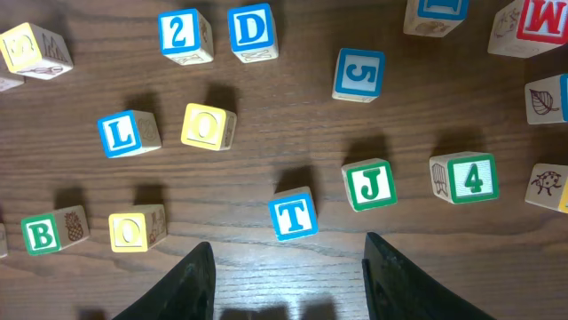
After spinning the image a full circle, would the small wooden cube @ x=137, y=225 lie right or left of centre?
left
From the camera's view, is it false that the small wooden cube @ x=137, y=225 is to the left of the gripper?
no
